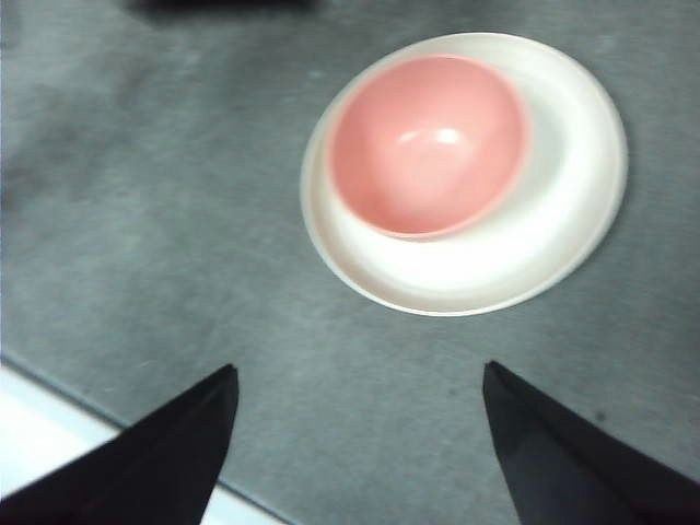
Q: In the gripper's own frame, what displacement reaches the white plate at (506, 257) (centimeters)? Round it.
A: right by 9, down by 4 and forward by 19
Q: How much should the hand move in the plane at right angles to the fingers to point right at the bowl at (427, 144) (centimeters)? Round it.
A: right by 5 and up by 2
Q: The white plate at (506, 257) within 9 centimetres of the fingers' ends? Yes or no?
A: No.
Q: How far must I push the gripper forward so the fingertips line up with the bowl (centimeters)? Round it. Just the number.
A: 25
